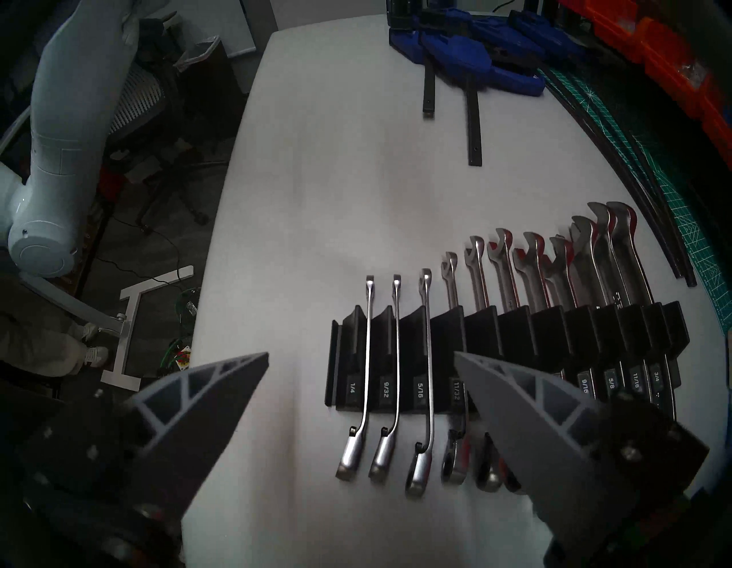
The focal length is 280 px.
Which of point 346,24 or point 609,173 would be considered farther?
point 346,24

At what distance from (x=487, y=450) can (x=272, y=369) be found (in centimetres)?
13.8

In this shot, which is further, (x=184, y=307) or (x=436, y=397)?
(x=184, y=307)

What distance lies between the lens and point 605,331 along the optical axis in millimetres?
135

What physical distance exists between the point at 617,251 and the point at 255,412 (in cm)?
26.7

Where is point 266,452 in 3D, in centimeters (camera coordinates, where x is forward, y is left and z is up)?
(15.8, 5.7, -10.3)

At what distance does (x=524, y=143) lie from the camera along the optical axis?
26.0 centimetres

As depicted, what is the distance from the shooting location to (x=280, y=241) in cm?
23.2

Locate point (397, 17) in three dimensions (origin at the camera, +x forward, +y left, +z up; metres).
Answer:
(0.402, -0.062, 0.449)

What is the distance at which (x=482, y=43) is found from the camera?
333 mm

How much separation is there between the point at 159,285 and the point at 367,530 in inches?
61.55

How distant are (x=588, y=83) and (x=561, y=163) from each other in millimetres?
192

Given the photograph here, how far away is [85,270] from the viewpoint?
141.4cm

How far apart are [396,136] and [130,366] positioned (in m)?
1.489

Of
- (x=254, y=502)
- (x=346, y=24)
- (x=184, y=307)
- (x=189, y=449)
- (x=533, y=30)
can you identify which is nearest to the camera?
(x=189, y=449)

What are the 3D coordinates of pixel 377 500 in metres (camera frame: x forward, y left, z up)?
(0.140, -0.009, -0.120)

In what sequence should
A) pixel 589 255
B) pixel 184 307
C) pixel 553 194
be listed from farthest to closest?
pixel 184 307
pixel 553 194
pixel 589 255

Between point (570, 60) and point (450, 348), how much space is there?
43.9 centimetres

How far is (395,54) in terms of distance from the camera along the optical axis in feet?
1.248

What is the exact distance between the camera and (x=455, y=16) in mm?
333

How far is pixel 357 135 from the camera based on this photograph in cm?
28.8

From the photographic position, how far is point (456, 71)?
299 millimetres

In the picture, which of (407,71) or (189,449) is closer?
(189,449)
